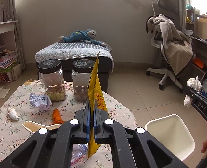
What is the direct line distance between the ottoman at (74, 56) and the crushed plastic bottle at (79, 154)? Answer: Around 55.3 cm.
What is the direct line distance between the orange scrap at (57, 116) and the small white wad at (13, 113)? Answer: Around 19.7 cm.
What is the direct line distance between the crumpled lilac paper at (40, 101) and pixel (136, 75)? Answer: Around 115.7 cm.
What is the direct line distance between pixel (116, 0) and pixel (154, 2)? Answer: Around 56.0 cm.
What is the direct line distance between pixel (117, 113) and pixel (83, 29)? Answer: Around 103.5 cm.
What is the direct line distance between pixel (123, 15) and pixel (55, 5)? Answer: Around 84.0 cm.
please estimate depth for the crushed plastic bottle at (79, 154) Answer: I'd say 19.7 cm.
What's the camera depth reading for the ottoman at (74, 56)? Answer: Depth: 60.6 cm.
